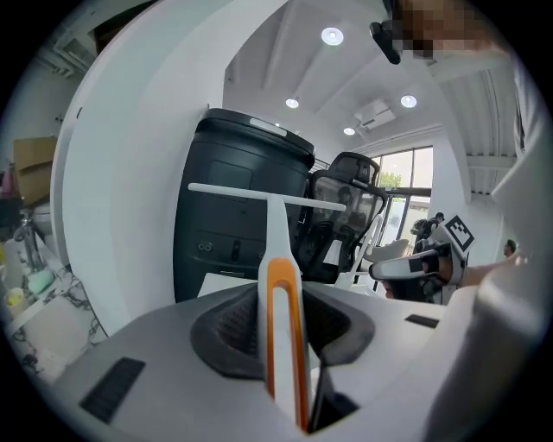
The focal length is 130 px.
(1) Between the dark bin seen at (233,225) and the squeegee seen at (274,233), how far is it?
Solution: about 0.380 meters
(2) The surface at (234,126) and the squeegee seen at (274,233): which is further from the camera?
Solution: the surface at (234,126)
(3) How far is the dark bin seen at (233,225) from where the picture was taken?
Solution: about 0.455 meters
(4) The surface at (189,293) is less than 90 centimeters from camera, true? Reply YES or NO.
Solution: YES
